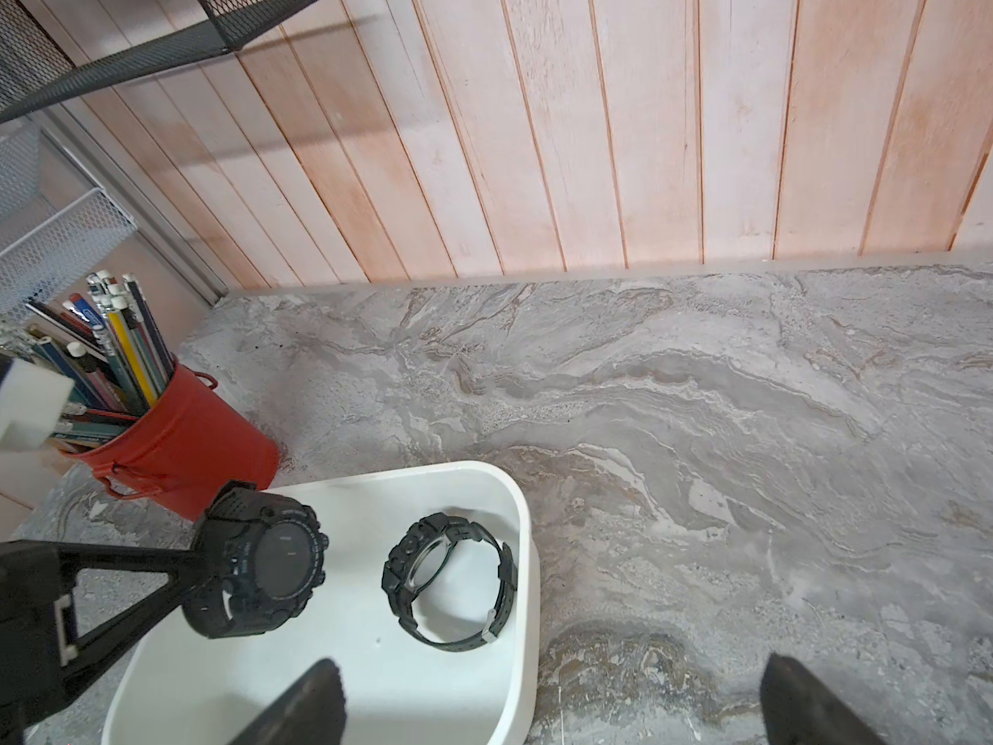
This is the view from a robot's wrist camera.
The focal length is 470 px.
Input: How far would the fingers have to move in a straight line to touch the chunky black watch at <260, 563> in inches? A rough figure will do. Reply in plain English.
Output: My estimate: 9 inches.
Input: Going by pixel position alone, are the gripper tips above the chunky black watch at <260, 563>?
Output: No.
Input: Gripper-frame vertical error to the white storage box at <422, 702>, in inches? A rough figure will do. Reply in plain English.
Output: You'd move 7 inches down.
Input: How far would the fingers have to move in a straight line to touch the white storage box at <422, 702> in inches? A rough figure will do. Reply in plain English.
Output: My estimate: 9 inches.
